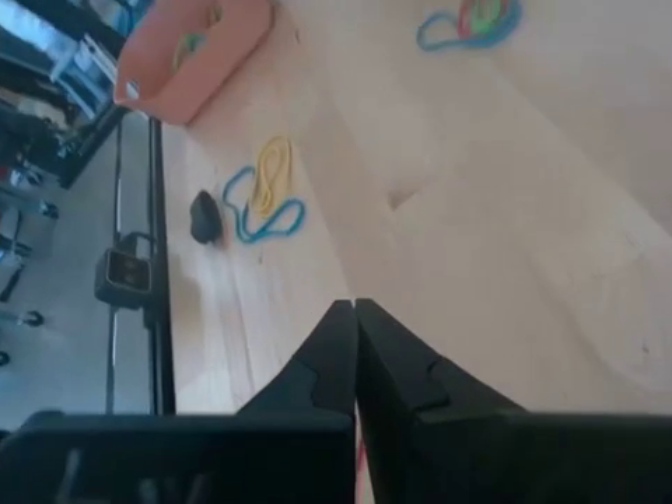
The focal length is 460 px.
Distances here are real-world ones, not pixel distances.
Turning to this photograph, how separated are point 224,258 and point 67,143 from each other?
59.3 centimetres

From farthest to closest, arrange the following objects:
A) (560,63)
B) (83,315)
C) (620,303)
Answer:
(83,315)
(560,63)
(620,303)

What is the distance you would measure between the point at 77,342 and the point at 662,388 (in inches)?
121.32

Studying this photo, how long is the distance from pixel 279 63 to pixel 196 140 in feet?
0.444

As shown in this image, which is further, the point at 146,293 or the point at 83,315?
the point at 83,315

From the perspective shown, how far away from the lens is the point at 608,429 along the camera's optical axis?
0.035 m

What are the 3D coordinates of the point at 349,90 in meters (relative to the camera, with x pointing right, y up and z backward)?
(0.010, 0.126, -0.354)

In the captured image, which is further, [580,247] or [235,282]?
[235,282]

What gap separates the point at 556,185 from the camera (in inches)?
8.62

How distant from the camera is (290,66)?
0.427m

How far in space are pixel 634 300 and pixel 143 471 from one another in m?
0.197

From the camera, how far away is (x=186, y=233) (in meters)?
0.447

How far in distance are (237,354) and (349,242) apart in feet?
0.390

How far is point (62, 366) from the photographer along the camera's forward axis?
8.834 ft

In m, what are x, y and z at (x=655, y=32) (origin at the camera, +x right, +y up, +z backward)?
(0.146, 0.100, -0.214)

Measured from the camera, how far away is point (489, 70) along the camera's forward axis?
0.270m

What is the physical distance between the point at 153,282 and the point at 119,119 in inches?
17.50

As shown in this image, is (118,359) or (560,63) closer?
(560,63)

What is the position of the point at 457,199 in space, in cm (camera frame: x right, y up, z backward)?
(6.6, 2.9, -25.2)

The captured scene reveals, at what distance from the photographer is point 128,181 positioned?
61.3 cm

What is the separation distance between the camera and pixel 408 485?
0.066 m

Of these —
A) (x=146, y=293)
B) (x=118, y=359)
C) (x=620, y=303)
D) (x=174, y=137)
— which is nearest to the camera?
(x=620, y=303)

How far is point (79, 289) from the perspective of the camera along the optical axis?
298.9 centimetres
